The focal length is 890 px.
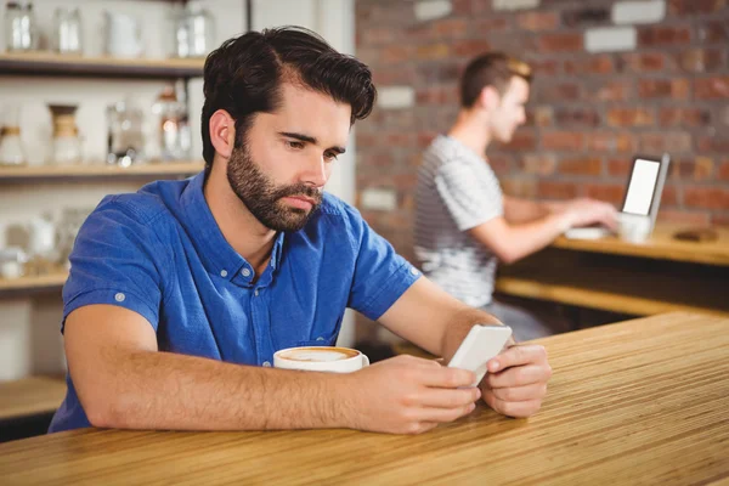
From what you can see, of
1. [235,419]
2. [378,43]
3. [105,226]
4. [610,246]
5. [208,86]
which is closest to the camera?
[235,419]

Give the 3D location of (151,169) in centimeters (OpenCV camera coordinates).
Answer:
(-77, -27, 321)

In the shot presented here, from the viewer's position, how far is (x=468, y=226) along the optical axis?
285 centimetres

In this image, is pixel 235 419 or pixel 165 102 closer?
pixel 235 419

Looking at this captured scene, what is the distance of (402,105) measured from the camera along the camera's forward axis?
4.29 meters

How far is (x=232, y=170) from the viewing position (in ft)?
4.99

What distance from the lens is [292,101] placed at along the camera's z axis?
145 cm

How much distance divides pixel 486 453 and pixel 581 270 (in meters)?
2.50

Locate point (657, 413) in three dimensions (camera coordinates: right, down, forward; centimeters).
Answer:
(39, 23, 117)

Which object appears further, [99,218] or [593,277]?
[593,277]

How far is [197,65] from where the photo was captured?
3.33 meters

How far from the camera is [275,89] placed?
4.78ft

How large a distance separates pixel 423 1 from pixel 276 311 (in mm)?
2933

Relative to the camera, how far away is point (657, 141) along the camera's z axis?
3346mm

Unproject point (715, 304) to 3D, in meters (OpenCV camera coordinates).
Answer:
(1.07, 0.19, 2.71)

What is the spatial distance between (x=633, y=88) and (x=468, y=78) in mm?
703

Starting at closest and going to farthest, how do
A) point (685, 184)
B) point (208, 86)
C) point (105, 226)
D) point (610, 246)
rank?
point (105, 226), point (208, 86), point (610, 246), point (685, 184)

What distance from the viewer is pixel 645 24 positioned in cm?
334

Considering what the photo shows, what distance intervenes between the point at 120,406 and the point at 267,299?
1.56ft

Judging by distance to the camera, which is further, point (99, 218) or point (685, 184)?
point (685, 184)

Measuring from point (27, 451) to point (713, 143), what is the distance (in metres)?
2.80

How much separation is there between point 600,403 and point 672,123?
2.34m

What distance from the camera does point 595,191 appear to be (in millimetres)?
3545
